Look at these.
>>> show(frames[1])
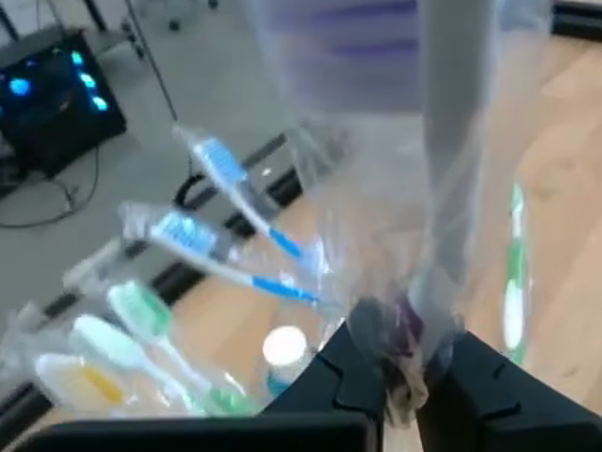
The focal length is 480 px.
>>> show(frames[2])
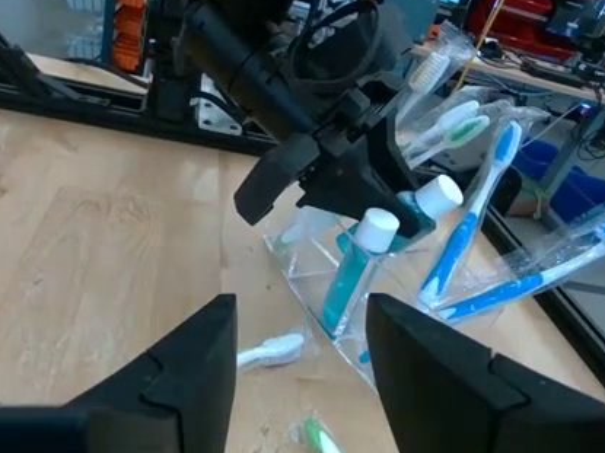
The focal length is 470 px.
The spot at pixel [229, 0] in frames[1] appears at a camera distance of 351 centimetres.
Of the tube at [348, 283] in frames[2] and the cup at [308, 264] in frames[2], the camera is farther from the cup.
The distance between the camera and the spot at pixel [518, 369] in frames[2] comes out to 7 centimetres.
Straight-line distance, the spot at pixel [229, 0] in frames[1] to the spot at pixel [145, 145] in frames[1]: 176 centimetres.
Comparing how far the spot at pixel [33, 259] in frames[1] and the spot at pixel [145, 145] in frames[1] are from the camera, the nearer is the spot at pixel [33, 259] in frames[1].
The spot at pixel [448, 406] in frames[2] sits 7 centimetres from the camera.
